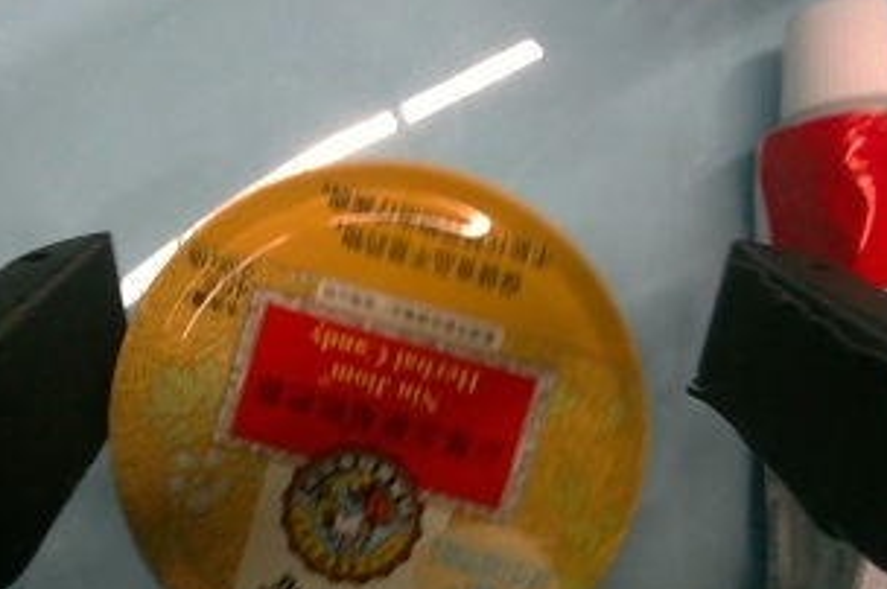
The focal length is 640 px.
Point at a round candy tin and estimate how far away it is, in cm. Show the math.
Pixel: (380, 395)
Opposite edges: (112, 418), (643, 418)
Size in pixels = 643 − 112 = 531 px
Actual size ≈ 6.4 cm
Distance from the camera = focal length × actual size ÷ size in pixels = 640 × 6.4 ÷ 531 = 7.7 cm
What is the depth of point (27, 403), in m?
0.07
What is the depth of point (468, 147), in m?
0.10
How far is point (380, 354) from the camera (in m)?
0.08
